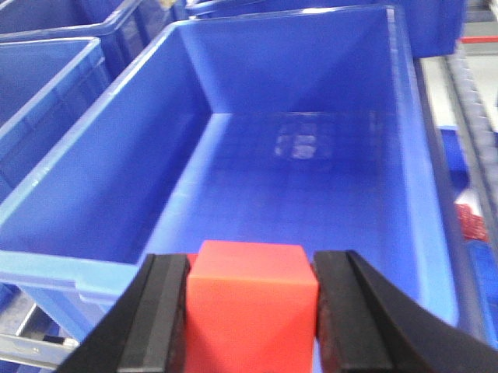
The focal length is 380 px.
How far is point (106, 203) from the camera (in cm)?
45.7
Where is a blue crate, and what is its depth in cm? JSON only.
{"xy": [281, 134], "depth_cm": 64.0}
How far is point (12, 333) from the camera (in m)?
0.413
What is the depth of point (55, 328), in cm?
44.1
